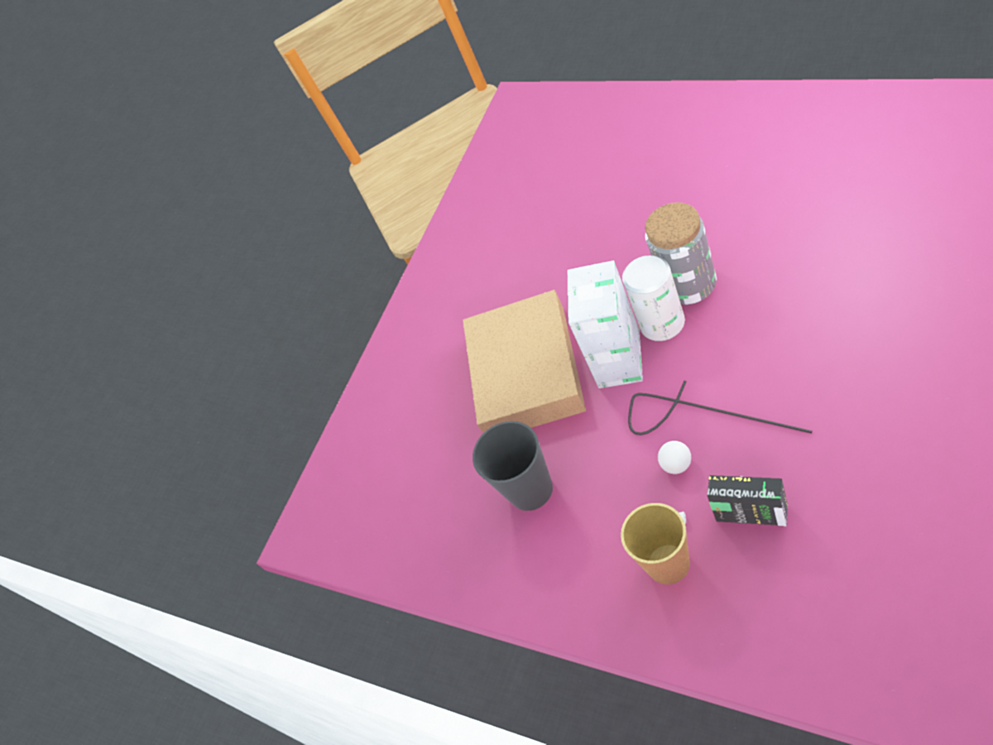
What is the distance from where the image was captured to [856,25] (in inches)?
113.00

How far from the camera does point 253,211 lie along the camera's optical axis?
333.7 cm

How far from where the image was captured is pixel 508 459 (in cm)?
133.8

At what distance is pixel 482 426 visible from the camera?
1389 millimetres

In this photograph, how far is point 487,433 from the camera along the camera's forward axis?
50.88 inches

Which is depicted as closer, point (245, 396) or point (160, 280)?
point (245, 396)

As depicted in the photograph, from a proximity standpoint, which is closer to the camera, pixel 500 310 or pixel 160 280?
pixel 500 310

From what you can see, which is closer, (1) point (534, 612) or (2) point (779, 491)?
(2) point (779, 491)

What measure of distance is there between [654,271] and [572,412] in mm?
230

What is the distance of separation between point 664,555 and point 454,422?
0.391m

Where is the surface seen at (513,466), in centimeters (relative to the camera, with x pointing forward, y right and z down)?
(135.0, 2.4, 13.0)

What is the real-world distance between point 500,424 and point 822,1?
229.5 cm

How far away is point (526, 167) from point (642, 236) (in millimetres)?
291

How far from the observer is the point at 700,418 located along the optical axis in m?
1.324

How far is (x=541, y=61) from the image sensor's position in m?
3.268

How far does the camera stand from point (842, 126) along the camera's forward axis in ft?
5.014

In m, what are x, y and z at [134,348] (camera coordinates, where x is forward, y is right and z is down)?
(3.145, -1.170, -0.079)
